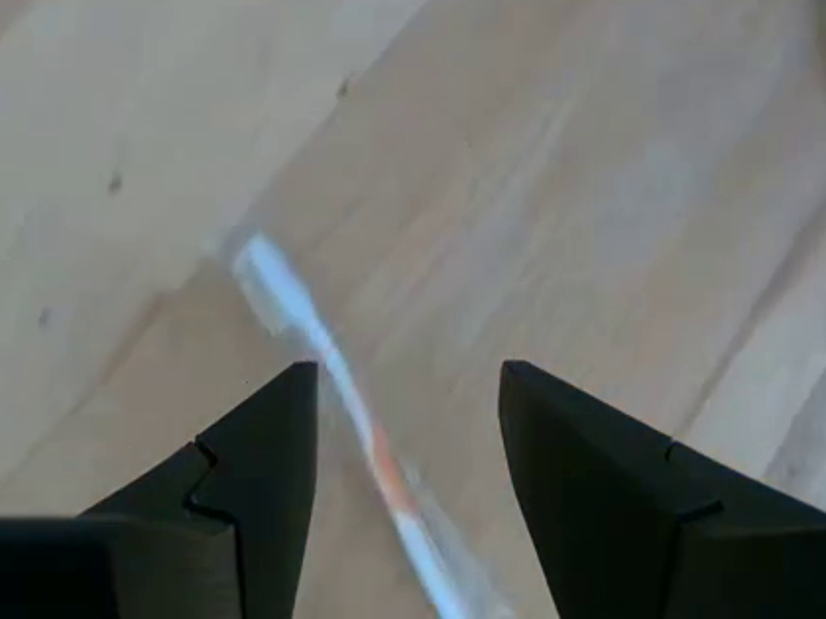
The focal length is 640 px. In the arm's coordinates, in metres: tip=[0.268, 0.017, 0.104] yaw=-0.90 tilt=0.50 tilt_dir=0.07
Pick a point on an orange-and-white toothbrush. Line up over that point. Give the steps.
Orange-and-white toothbrush: pixel (301, 329)
Where the gripper would land: (283, 348)
Error right in the picture ≈ 0.005 m
Error up in the picture ≈ 0.006 m
Picture right, in the arm's axes = (cos(yaw), sin(yaw)) = (cos(-0.90), sin(-0.90)) = (0.622, -0.783)
Picture up, in the arm's axes = (-sin(yaw), cos(yaw)) = (0.783, 0.622)
Move = error right × picture right + error up × picture up = 0.005 × (0.622, -0.783) + 0.006 × (0.783, 0.622) = (0.008, 0.000) m
Target = tip + move = (0.268, 0.017) + (0.008, 0.000) = (0.276, 0.017) m
Length of the move = √(0.008² + 0.000²) = 0.008 m
Lined up before the move (within 0.02 m)? 0.008 < 0.02, so yes
